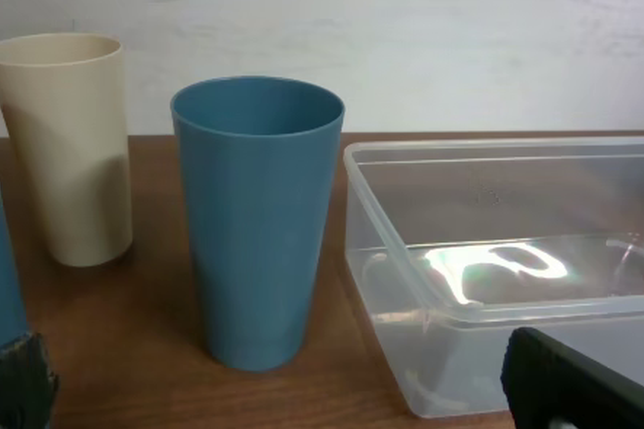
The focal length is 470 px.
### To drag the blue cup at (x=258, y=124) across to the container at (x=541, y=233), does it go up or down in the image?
down

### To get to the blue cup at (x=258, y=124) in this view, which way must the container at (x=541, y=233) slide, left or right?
left

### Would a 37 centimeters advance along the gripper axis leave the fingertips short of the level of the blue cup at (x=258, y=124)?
no

